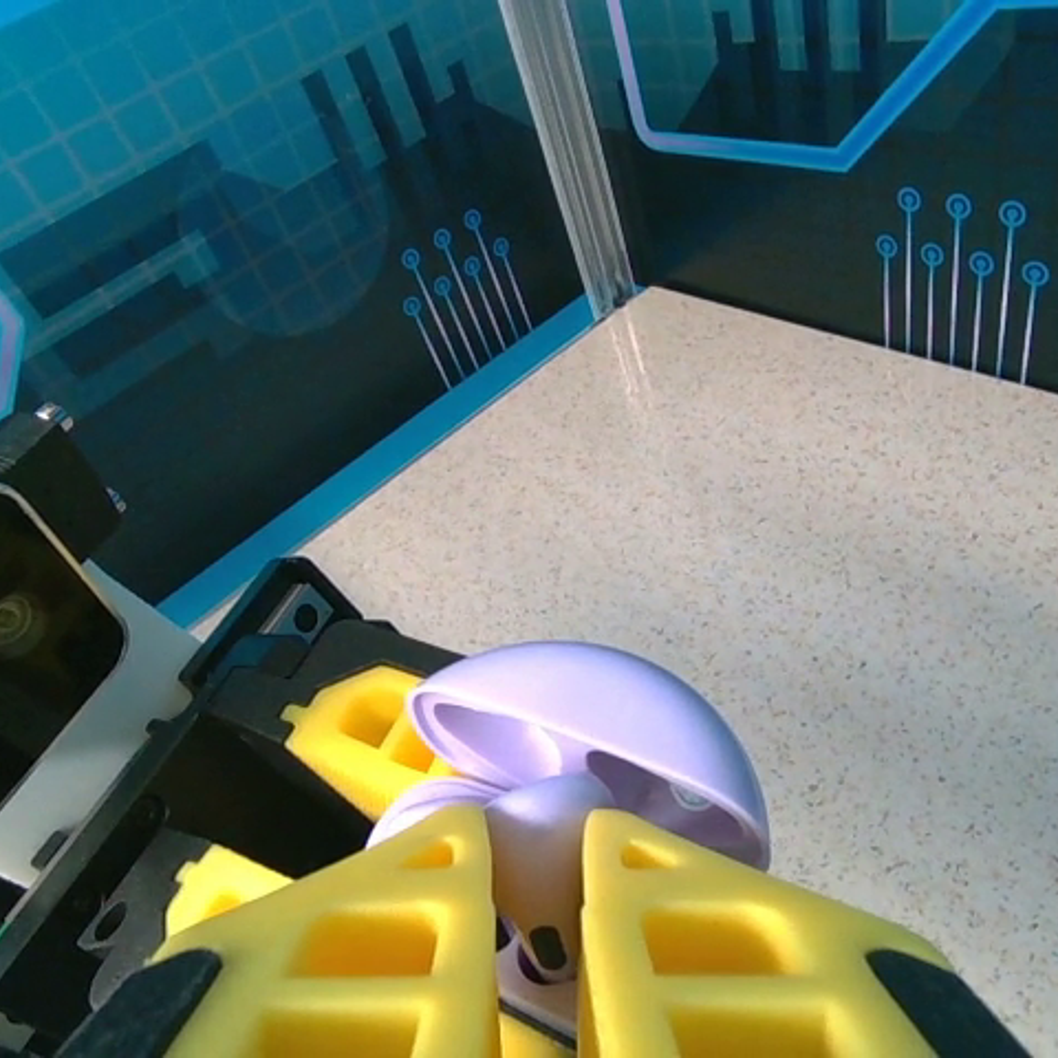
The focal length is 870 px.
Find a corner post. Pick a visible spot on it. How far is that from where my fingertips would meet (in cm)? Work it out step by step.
Where the fingertips would meet: at (538, 858), depth ≈ 9.3 cm
Corner post: at (567, 144), depth ≈ 81.2 cm
Forward = object depth - fingertip depth = 81.2 - 9.3 = 71.9 cm
Right of the fingertips ≈ 3.8 cm
Down from the fingertips ≈ -40.6 cm
Distance = √(forward² + right² + down²) = √(71.9² + 3.8² + (-40.6)²) = 82.7 cm
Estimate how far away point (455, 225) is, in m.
0.797
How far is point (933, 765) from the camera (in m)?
0.443
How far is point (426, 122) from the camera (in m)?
0.741
